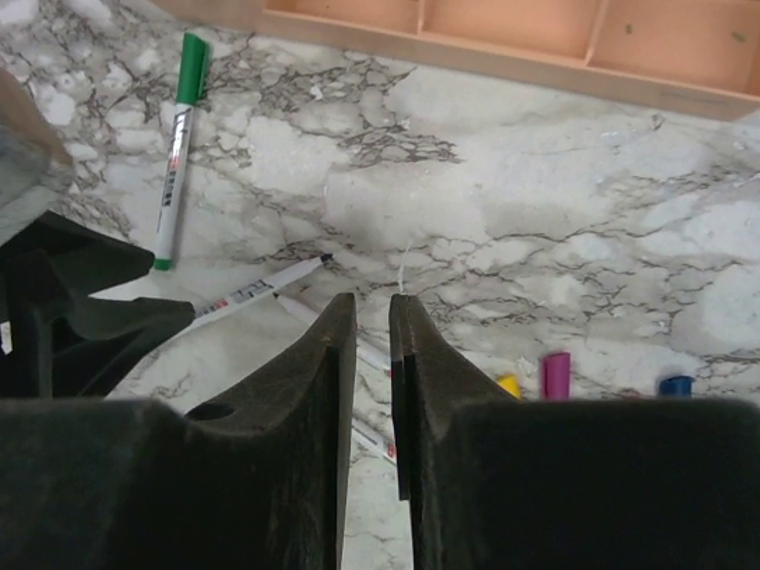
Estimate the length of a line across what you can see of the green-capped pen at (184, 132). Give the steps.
Actual span ~ 13.8 cm
Edge pixels: (165, 270), (198, 36)
Apparent span = sqrt((198 - 165)**2 + (270 - 36)**2) = 236 px
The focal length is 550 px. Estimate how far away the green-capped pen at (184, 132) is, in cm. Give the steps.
Depth = focal length * actual span / apparent span = 550 * 13.8 / 236 = 32.2 cm
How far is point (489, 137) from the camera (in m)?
0.297
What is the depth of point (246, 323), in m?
0.324
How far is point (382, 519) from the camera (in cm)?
31.0
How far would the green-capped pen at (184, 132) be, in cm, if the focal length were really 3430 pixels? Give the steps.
Depth = focal length * actual span / apparent span = 3430 * 13.8 / 236 = 200.6 cm
